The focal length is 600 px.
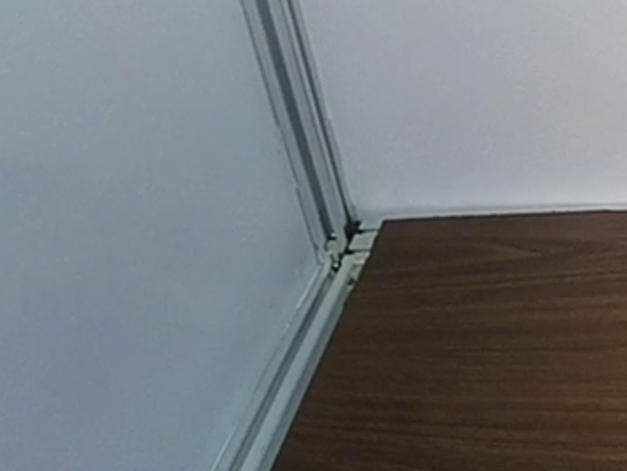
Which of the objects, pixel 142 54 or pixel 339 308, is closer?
pixel 142 54

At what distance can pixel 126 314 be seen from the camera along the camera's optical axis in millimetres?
284

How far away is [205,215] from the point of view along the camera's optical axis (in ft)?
1.173

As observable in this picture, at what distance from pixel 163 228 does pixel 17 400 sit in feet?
0.436

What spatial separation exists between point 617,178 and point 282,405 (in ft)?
0.939

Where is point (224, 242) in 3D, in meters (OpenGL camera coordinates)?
(-0.055, -0.004, -0.374)

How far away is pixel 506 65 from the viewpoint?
1.303ft

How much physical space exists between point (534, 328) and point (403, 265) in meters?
0.112

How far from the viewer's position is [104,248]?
279 mm

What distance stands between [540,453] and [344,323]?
0.155 metres

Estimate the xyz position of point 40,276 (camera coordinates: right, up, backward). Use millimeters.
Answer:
(-117, -16, -240)

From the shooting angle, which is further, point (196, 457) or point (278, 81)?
point (278, 81)

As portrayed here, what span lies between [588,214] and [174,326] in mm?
288

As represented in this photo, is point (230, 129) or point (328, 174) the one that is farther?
point (328, 174)

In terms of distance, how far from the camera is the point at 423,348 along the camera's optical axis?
327 millimetres

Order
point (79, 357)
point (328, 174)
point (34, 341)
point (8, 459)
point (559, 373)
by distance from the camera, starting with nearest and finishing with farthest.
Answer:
point (8, 459), point (34, 341), point (79, 357), point (559, 373), point (328, 174)

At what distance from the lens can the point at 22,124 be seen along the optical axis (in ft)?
0.788

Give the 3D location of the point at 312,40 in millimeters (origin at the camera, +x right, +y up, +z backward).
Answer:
(-3, 149, -446)

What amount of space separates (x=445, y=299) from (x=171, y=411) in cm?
17.4

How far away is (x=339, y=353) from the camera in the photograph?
0.344 metres

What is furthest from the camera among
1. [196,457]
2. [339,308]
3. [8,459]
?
[339,308]

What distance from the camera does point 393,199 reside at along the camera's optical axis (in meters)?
0.486

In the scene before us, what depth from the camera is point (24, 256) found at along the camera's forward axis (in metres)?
0.235
